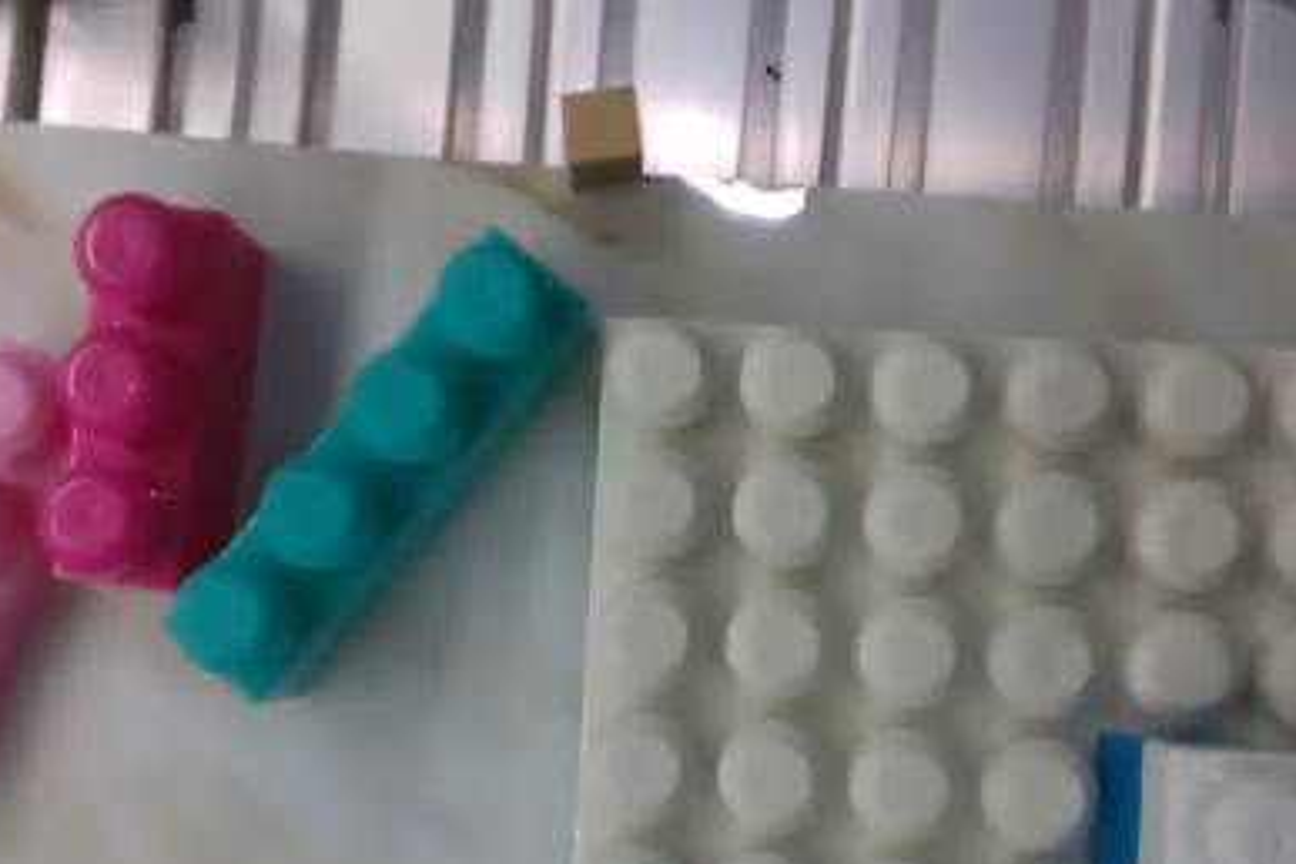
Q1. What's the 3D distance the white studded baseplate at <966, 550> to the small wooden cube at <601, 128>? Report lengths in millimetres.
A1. Just about 140mm.

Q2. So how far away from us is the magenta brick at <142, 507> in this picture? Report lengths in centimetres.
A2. Its depth is about 34.8cm.

